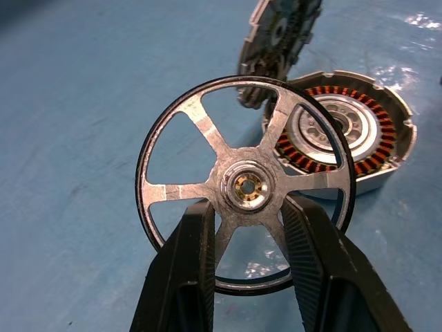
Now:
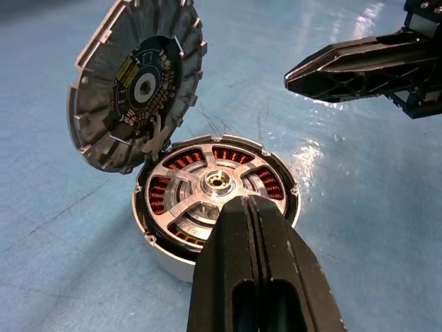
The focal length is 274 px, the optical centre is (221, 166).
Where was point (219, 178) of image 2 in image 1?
[336, 111]
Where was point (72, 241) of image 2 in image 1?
[210, 161]
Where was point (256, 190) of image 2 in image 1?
[370, 122]
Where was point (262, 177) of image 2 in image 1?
[373, 110]
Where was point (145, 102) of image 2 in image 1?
[276, 45]
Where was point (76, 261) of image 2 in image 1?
hidden
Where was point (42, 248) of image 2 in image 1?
[190, 165]
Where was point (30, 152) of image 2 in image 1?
[163, 90]
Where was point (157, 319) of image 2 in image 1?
hidden
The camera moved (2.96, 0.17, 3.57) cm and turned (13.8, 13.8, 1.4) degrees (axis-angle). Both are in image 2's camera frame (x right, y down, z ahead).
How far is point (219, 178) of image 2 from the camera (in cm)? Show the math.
In image 1: (336, 111)
Lens distortion: small
With the camera's turn undone = (336, 111) rotated by (-13.8, -13.8, -1.4) degrees = (262, 178)
Shift in x = 262 - 219 = 43 px
Pixels from centre = 262 - 221 = 41 px
Depth = (focal length * move right - pixels from centre * move ahead) / shift = (274 * 2.96 - 41 * 3.57) / 43 = (811.04 - 146.37) / 43 = 664.67 / 43 = 15.5 cm
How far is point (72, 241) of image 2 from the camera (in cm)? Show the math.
In image 1: (210, 161)
Lens distortion: small
With the camera's turn undone = (210, 161) rotated by (-13.8, -13.8, -1.4) degrees = (141, 231)
Shift in x = 141 - 72 = 69 px
Pixels from centre = 141 - 221 = -80 px
Depth = (focal length * move right - pixels from centre * move ahead) / shift = (274 * 2.96 - (-80) * 3.57) / 69 = (811.04 - (-285.6)) / 69 = 1096.64 / 69 = 15.9 cm
